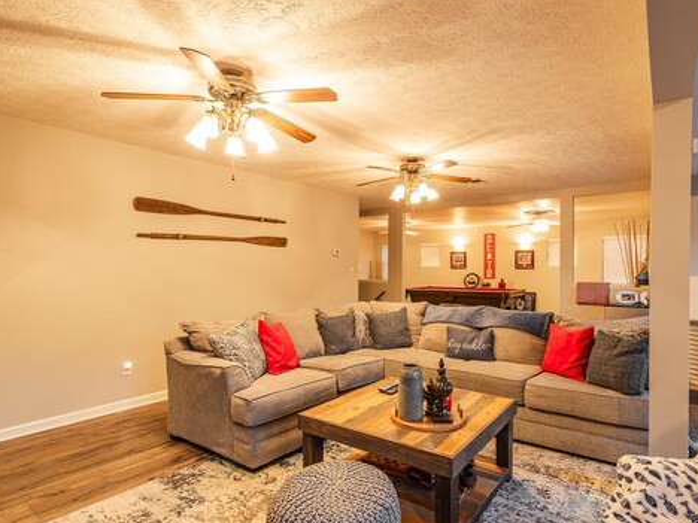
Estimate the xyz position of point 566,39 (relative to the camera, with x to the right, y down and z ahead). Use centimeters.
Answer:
(109, -111, 199)

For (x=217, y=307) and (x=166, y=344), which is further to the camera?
(x=217, y=307)

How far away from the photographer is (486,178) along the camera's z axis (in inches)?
197

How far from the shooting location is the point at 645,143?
137 inches

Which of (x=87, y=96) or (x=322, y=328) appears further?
(x=322, y=328)

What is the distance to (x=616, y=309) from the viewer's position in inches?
198

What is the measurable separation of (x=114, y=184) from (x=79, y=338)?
142 cm

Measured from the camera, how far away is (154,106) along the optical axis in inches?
120

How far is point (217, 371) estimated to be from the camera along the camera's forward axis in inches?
106

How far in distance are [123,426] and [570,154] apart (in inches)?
187

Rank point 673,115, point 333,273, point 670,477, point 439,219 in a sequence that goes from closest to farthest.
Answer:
point 670,477, point 673,115, point 333,273, point 439,219

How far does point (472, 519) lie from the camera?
1.86 meters

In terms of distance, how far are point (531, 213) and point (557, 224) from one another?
55.5 inches

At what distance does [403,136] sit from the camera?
3515 millimetres

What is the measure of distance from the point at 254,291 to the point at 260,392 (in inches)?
98.8

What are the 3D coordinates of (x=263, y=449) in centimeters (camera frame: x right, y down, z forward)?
(-54, 121, 257)

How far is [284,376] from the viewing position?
3.02 m

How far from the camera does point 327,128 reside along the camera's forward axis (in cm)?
338

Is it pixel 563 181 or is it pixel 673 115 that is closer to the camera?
pixel 673 115

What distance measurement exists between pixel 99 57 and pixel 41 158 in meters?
1.59

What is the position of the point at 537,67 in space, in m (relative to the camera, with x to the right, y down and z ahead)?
(1.09, -1.11, 2.28)

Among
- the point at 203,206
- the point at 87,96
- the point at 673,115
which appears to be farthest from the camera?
the point at 203,206

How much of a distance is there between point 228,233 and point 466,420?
354cm
